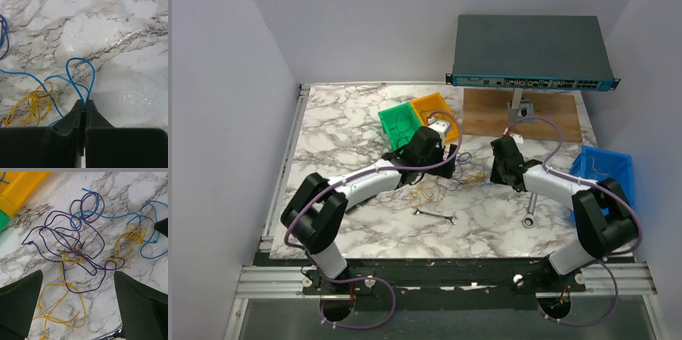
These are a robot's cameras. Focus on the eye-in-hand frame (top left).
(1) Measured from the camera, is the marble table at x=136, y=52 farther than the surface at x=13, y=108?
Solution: no
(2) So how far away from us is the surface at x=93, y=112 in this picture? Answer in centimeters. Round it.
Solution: Somewhere near 10 centimeters.
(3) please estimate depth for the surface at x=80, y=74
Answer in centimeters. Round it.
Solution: The depth is 16 centimeters.
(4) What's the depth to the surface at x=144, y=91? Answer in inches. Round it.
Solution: Roughly 6 inches.
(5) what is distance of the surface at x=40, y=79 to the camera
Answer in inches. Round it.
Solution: The surface at x=40, y=79 sits about 7 inches away.
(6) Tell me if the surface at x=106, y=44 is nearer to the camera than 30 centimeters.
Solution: yes
